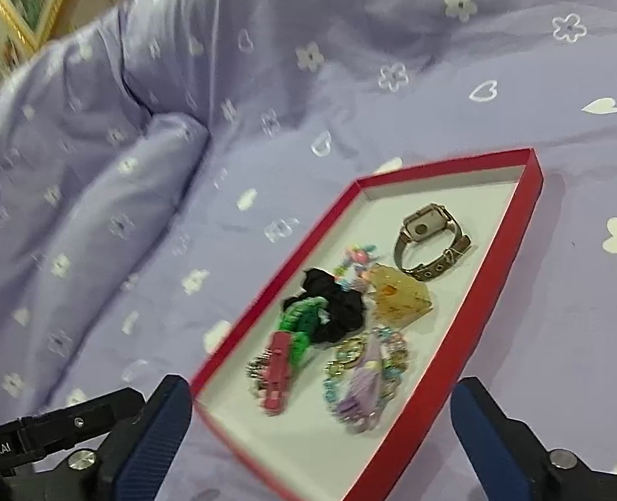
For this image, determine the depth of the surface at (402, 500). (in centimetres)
About 15.5 centimetres
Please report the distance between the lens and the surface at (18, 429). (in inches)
About 4.8 inches
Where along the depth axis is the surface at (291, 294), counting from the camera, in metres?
About 0.368 metres
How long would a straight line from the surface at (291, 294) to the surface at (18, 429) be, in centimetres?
About 27.3 centimetres
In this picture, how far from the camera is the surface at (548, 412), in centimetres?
About 14.6 centimetres
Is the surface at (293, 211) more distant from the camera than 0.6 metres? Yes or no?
No
